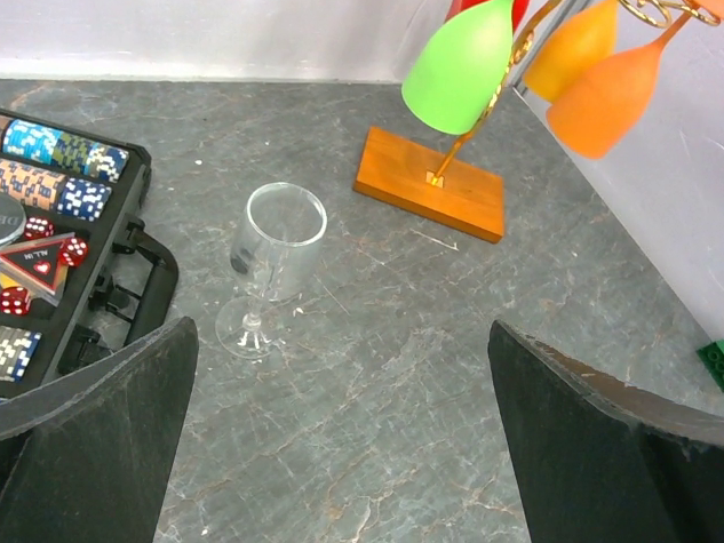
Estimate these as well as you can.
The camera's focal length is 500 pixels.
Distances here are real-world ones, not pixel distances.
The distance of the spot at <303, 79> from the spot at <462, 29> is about 37 cm.
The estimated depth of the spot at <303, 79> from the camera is 75 cm.
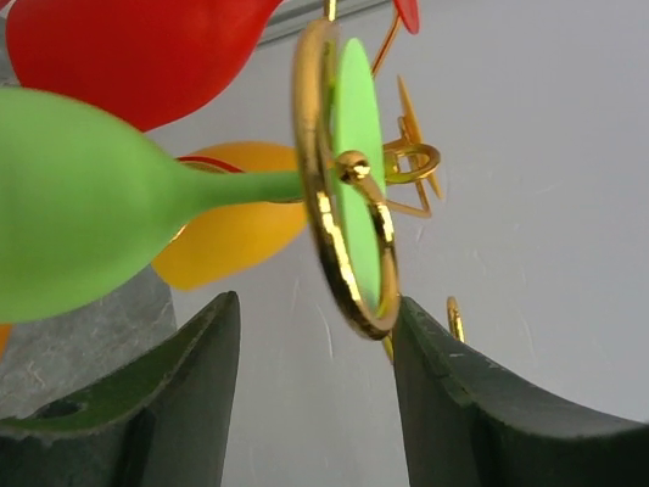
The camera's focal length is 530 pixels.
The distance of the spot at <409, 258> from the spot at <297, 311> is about 14 cm.
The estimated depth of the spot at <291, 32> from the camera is 60 cm.
